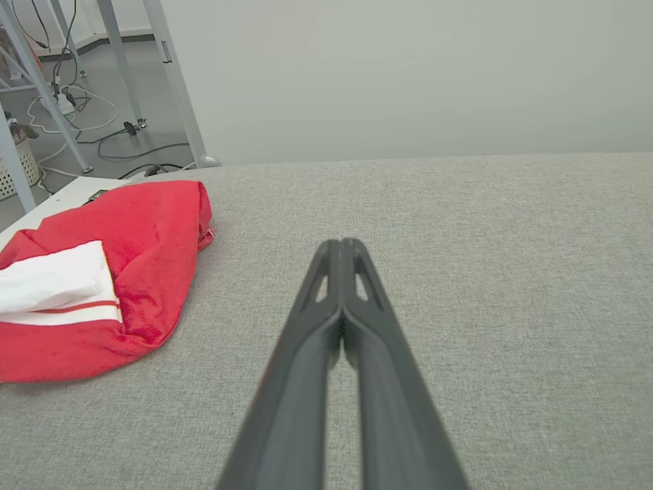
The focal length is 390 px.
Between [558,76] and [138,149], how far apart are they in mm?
1330

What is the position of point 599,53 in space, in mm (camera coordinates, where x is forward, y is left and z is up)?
(540, -395, 276)

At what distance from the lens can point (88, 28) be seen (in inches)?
101.04

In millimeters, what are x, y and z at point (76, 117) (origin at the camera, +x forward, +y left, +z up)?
(1720, 1139, 583)

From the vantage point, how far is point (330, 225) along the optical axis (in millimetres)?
353

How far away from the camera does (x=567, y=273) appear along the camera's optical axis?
0.929ft

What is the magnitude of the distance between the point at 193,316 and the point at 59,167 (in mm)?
1359

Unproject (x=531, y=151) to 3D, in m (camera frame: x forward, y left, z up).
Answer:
(0.655, -0.349, 0.160)

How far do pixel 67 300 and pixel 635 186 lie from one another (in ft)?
1.611

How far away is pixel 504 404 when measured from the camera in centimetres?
22.1

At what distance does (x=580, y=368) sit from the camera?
0.756 feet

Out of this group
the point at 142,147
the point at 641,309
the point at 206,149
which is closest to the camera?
the point at 641,309

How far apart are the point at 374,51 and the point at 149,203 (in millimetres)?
429

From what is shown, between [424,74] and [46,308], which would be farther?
[424,74]

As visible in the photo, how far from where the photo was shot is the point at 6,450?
23.1 cm

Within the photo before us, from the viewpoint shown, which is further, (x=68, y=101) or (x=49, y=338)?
(x=68, y=101)

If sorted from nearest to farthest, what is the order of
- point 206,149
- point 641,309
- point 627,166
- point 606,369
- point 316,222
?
point 606,369 < point 641,309 < point 316,222 < point 627,166 < point 206,149

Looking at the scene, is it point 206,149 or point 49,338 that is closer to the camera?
point 49,338

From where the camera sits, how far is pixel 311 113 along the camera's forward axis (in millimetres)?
662

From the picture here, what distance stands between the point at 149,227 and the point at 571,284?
315mm

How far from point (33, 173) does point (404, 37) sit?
1.260 meters

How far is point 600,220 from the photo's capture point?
0.326 meters

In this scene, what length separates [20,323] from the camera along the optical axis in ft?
0.849
